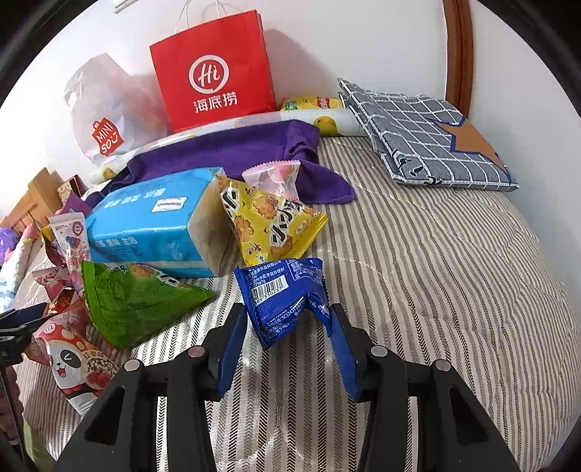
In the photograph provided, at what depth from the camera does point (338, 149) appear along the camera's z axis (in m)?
0.322

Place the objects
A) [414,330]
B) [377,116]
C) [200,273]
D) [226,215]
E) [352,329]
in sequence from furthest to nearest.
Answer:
[377,116]
[226,215]
[200,273]
[414,330]
[352,329]

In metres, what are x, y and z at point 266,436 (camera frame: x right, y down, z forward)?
(-0.011, 0.098, 0.089)

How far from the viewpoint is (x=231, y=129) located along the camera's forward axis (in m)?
0.346

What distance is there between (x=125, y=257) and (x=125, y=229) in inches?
1.14

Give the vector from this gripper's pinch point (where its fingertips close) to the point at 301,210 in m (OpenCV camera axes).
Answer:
(0.010, -0.067, 0.030)

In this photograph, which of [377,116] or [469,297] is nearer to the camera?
[469,297]

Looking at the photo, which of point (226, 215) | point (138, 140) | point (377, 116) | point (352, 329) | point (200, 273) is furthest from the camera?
point (138, 140)

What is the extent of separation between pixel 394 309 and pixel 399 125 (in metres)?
0.304

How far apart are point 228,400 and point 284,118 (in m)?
0.398

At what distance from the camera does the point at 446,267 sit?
15.0cm

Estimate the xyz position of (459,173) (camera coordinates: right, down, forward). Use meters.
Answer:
(0.217, -0.101, 0.207)

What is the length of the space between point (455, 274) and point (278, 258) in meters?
0.144

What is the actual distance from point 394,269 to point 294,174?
118 mm

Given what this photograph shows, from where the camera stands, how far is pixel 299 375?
4.40 inches

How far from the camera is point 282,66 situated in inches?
14.87

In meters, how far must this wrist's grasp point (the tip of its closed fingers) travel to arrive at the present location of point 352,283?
0.053

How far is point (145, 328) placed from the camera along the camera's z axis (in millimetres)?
122

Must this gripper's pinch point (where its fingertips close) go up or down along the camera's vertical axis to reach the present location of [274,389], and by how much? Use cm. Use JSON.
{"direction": "down", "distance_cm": 3.9}

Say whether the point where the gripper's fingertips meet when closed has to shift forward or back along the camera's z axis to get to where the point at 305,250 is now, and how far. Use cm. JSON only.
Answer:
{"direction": "forward", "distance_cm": 3.9}

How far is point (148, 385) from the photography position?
0.060 meters

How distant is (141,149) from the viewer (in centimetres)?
36.3

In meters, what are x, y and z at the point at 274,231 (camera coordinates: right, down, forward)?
(-0.008, -0.014, 0.148)

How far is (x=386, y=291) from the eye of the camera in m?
0.143

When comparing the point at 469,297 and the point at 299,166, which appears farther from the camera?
the point at 299,166

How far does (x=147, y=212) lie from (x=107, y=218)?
54 millimetres
